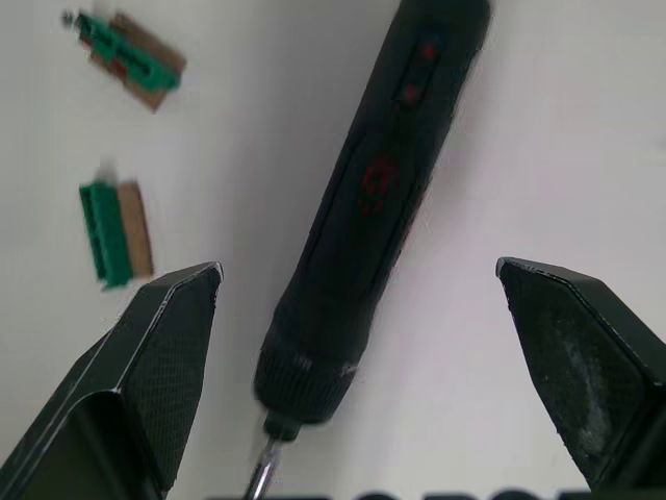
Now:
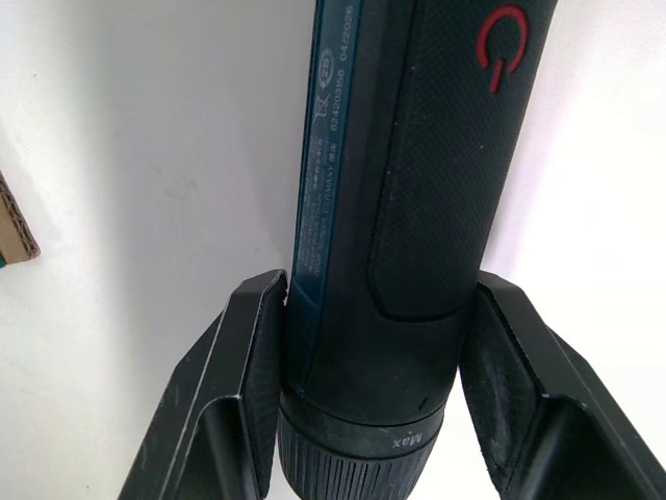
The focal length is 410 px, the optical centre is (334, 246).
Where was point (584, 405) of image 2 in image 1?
on the gripper
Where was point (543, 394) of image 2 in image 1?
on the gripper
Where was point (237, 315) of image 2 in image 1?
on the gripper
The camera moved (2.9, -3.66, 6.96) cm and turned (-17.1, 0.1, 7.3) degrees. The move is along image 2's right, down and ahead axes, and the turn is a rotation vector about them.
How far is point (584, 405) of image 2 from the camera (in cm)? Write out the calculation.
In image 1: it moves with the camera, so can't triangulate
Depth by eye ≈ 5.7 cm
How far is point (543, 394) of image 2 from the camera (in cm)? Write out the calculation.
In image 1: it moves with the camera, so can't triangulate
Depth by eye ≈ 5.9 cm
